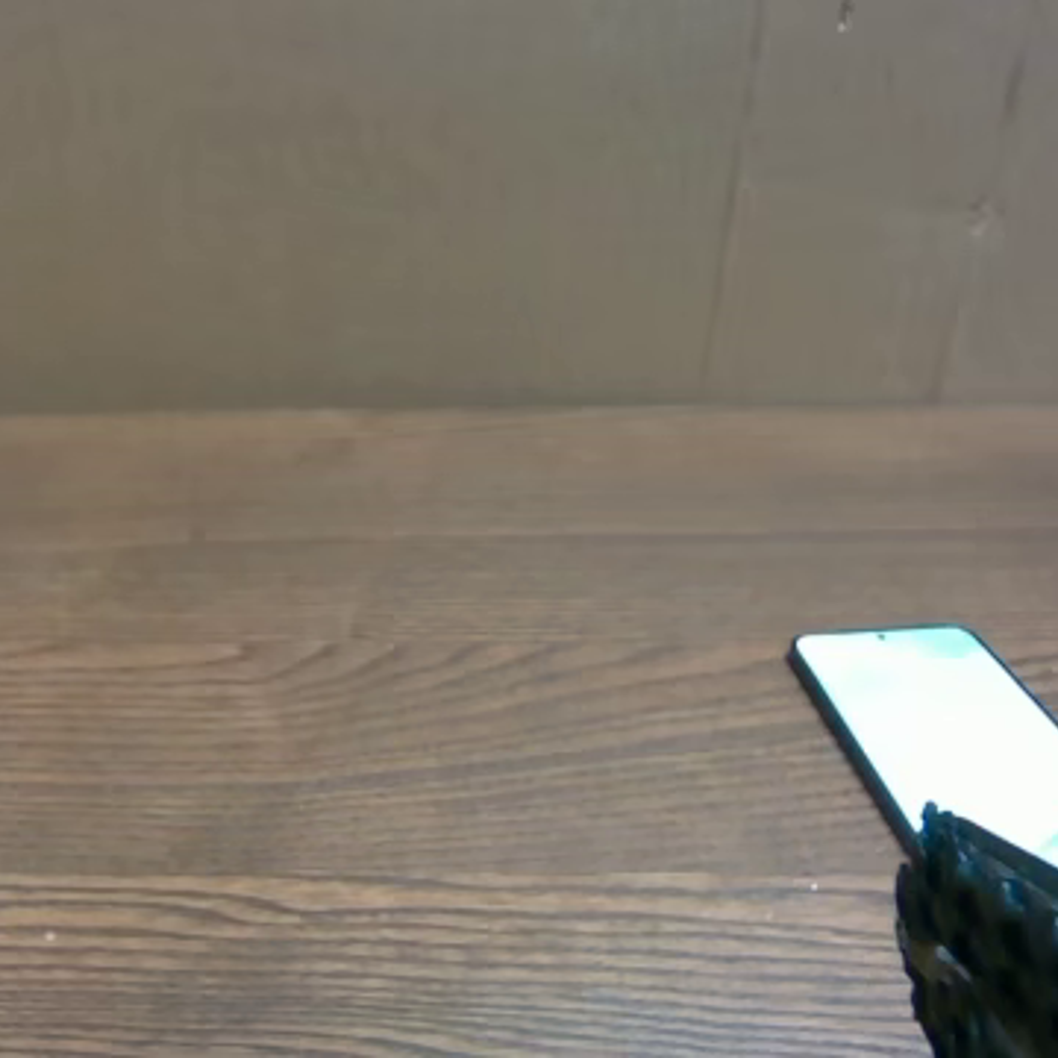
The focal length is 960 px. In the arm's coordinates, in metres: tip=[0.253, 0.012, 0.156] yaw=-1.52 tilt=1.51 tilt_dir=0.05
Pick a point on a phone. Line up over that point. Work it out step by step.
Phone: at (953, 739)
Spot straight below the gripper: below the picture
Offset right in the picture ≈ 0.194 m
Offset up in the picture ≈ 0.186 m
Picture right, in the arm's axes = (cos(yaw), sin(yaw)) = (cos(-1.52), sin(-1.52)) = (0.051, -0.999)
Picture up, in the arm's axes = (-sin(yaw), cos(yaw)) = (0.999, 0.051)
Move = offset right × picture right + offset up × picture up = 0.194 × (0.051, -0.999) + 0.186 × (0.999, 0.051) = (0.196, -0.184) m
Target = tip + move = (0.253, 0.012) + (0.196, -0.184) = (0.449, -0.172) m
Distance to move = √(0.196² + (-0.184)²) = 0.269 m
Lined up before the move (within 0.02 m)? 0.269 ≥ 0.02, so no
